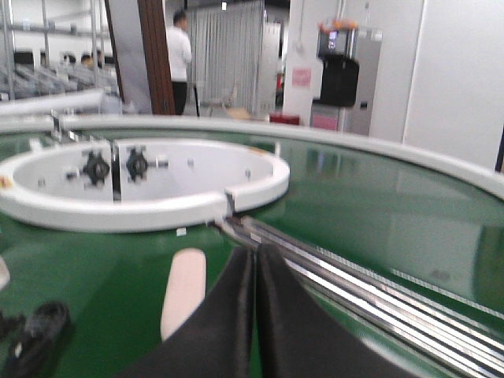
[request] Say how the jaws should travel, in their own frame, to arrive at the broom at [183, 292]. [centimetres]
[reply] In the end effector's own frame, reaching the broom at [183, 292] takes a move of 6.3 cm to the left, 16.7 cm down and 20.6 cm forward.
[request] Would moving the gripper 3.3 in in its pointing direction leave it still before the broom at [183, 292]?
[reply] yes
